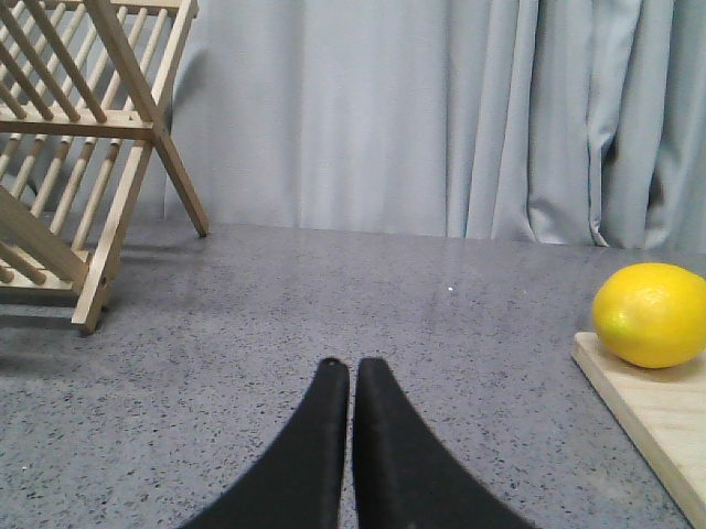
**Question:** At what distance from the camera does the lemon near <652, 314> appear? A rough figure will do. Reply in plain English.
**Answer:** Somewhere near 32 cm.

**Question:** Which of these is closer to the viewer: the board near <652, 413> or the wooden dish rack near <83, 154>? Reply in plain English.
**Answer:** The board is the nearer one.

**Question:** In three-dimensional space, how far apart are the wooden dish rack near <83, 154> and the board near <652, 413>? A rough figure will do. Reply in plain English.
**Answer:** Just about 48 cm.

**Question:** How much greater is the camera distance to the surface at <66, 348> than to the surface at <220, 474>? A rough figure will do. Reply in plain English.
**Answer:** About 11 cm.

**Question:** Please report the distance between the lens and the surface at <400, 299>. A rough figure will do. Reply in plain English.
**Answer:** I'd estimate 50 cm.

